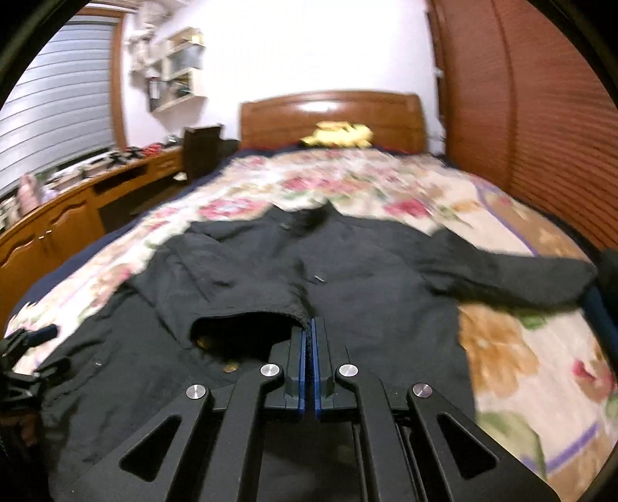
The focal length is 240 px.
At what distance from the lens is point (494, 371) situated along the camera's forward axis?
17.3 centimetres

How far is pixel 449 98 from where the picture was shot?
3.314 ft

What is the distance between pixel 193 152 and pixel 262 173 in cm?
45.6

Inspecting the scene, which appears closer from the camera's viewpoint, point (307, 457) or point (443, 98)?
point (307, 457)

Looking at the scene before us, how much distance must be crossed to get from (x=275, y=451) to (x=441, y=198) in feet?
2.282

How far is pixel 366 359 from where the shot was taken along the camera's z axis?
8.70 inches

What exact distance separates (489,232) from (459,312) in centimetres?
28.2

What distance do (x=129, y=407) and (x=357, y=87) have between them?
197.1cm

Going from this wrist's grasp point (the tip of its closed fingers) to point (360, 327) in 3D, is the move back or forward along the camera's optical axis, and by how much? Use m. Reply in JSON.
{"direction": "forward", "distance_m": 0.130}

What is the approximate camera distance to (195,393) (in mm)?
63

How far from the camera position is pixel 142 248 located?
0.521 metres

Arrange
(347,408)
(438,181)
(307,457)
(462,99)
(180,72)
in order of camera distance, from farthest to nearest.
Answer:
(180,72) → (462,99) → (438,181) → (307,457) → (347,408)

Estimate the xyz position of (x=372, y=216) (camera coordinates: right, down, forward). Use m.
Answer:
(0.155, -0.108, 0.553)

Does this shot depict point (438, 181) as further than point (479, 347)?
Yes

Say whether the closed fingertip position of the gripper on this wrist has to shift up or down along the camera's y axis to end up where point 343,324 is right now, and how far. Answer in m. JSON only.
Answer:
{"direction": "down", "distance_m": 0.035}

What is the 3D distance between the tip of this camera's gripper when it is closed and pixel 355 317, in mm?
159

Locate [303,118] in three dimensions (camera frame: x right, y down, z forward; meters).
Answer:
(-0.027, -1.033, 1.531)

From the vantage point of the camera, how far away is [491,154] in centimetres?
74.0

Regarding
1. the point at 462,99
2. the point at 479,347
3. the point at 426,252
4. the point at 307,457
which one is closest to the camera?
the point at 307,457

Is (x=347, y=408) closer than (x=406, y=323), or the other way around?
(x=347, y=408)

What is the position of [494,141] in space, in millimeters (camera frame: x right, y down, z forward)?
(785, -506, 689)

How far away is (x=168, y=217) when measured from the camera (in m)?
0.718

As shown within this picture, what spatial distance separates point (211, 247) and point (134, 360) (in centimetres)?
24.9

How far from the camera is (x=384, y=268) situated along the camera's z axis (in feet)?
1.141

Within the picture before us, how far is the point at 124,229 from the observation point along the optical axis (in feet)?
2.238

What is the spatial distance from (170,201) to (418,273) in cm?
100.9

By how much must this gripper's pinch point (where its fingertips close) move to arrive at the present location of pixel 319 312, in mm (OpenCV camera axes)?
(14, 25, 162)
